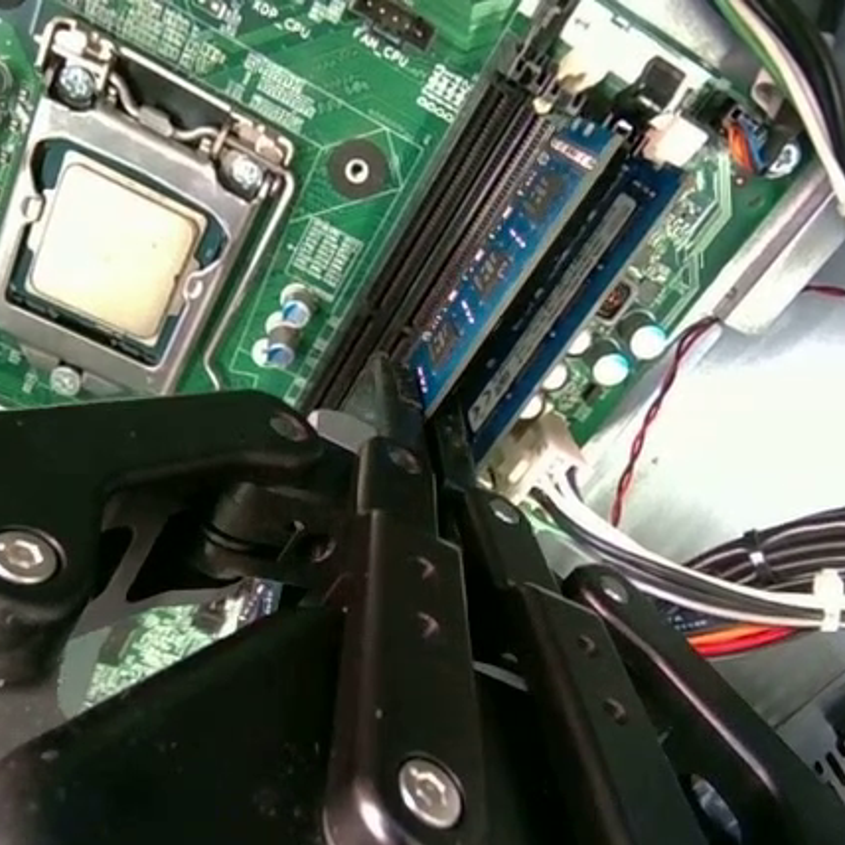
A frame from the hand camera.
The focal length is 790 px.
Would the square silver chip located at <115, 245> sit on the right once the photo is rotated through 180 degrees? -> yes
If the image is split into two equal columns numbered 0 and 1 from the left, which holds the square silver chip located at <115, 245>, column 0 or column 1? -> column 0
